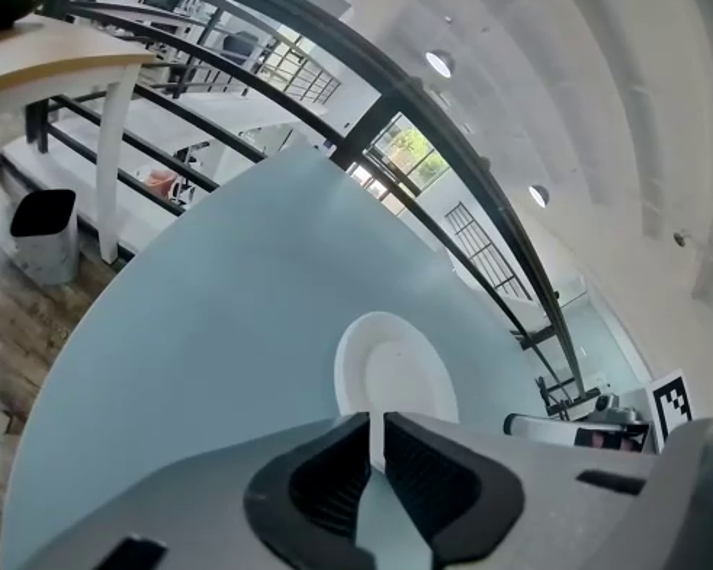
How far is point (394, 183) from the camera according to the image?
0.614 metres

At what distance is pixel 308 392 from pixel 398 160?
7.144 m

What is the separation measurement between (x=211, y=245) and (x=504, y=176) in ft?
23.506

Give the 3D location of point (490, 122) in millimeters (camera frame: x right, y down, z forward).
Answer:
(3106, -4020, 4179)

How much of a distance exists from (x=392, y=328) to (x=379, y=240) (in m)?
0.189

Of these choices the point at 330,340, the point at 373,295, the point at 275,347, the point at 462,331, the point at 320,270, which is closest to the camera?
the point at 275,347

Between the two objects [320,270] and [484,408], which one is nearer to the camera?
[320,270]

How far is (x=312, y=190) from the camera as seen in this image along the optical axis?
30.5cm

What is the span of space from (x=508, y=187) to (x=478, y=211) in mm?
1087

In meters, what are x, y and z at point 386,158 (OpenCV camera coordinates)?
(0.846, -3.732, 6.045)

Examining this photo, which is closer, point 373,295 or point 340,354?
point 340,354

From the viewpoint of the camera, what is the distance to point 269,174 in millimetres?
256

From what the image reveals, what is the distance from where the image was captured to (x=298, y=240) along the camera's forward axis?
0.221 meters

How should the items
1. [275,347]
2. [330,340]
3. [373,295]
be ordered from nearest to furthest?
[275,347] < [330,340] < [373,295]

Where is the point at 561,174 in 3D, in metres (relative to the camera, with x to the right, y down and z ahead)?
(4.434, -2.590, 3.504)

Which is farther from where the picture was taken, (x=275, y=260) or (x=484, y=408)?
(x=484, y=408)

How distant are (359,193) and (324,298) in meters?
0.314

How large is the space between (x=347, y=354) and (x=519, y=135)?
6274 millimetres

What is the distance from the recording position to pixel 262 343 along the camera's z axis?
0.441 feet

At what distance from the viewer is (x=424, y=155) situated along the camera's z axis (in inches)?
231.93

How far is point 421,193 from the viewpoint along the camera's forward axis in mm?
6341

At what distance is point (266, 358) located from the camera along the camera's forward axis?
129 mm

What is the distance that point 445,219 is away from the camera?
6.369 m
